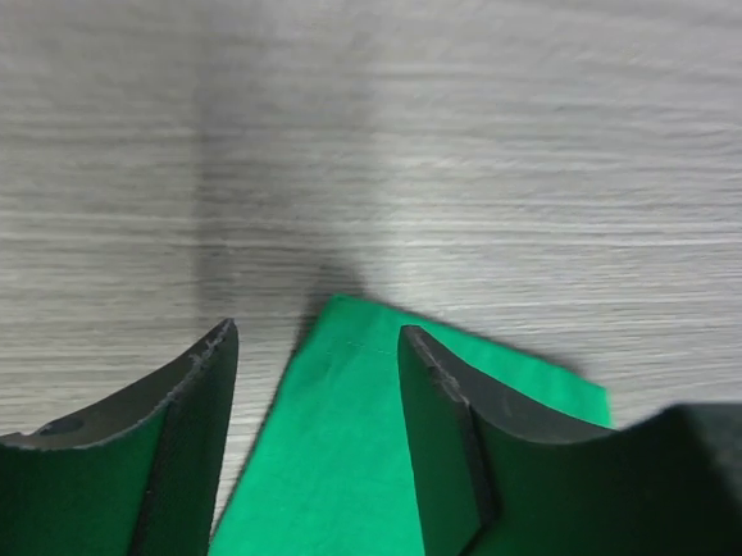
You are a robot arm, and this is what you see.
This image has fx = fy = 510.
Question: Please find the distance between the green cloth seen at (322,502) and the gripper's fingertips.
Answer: ~76 millimeters

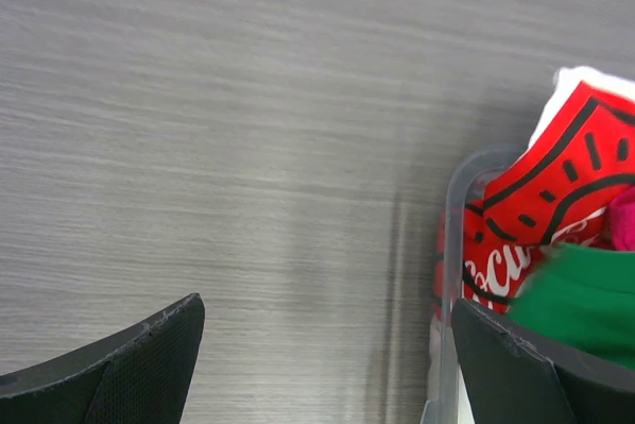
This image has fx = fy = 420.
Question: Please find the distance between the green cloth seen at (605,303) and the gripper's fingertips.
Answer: ~181 millimeters

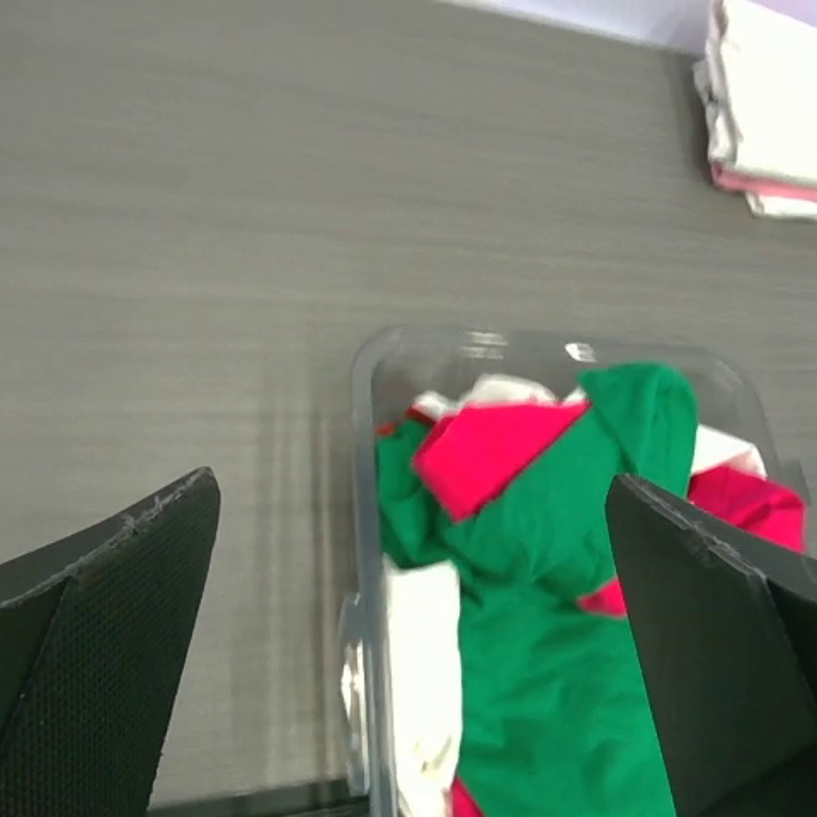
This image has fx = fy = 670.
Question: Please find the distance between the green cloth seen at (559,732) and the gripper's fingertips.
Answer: ~314 millimeters

